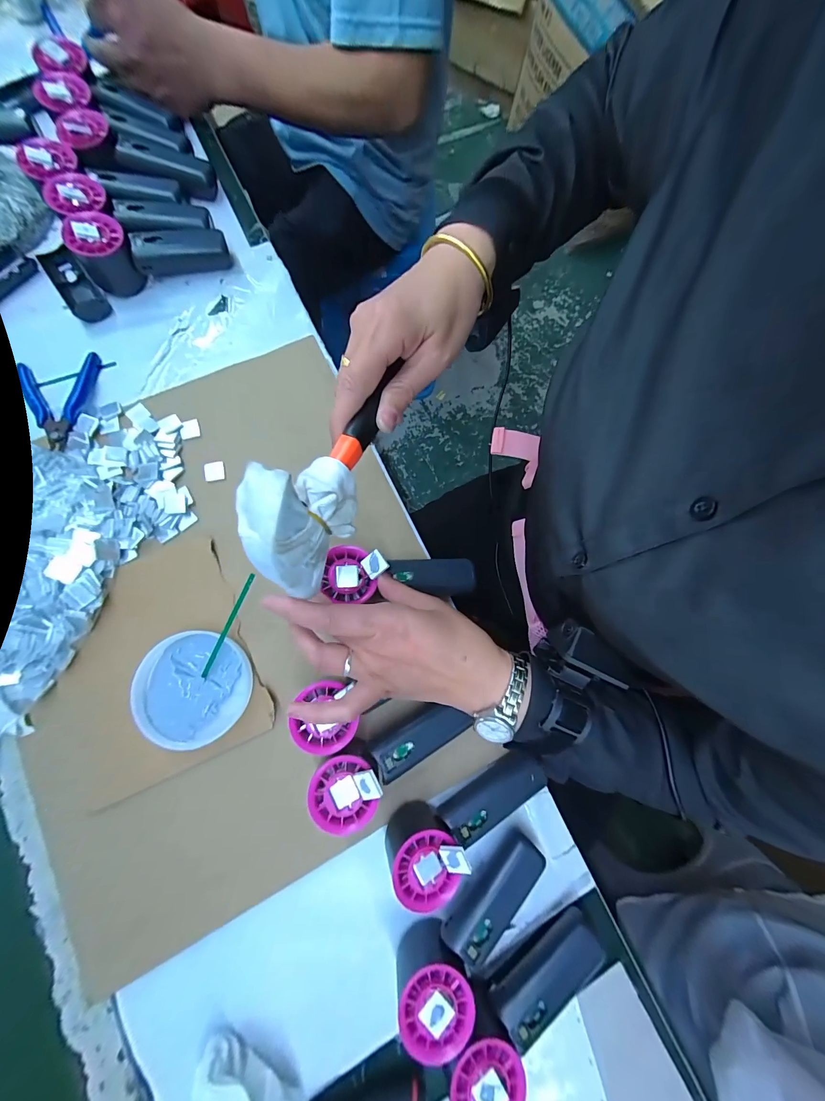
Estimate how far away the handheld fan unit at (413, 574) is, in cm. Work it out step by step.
Opposite edges: (324, 571), (474, 589)
Real span ≈ 14.4 cm
Span in the image = √((474 − 324)² + (589 − 571)²) = 151 px
Focal length ≈ 350 px
Distance = focal length × real span / span in the image = 350 × 14.4 / 151 = 33.4 cm
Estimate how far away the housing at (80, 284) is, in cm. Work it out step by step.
Opposite edges: (53, 252), (100, 322)
Real span ≈ 9.9 cm
Span in the image = √((100 − 53)² + (322 − 252)²) = 84 px
Distance = focal length × real span / span in the image = 350 × 9.9 / 84 = 41.2 cm
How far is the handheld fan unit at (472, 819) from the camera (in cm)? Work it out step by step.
Opposite edges: (527, 755), (401, 905)
Real span ≈ 17.3 cm
Span in the image = √((527 − 401)² + (905 − 755)²) = 196 px
Distance = focal length × real span / span in the image = 350 × 17.3 / 196 = 30.9 cm
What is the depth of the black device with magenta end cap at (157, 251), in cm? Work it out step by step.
Opposite edges: (62, 239), (233, 264)
Real span ≈ 20.2 cm
Span in the image = √((233 − 62)² + (264 − 239)²) = 173 px
Distance = focal length × real span / span in the image = 350 × 20.2 / 173 = 40.9 cm
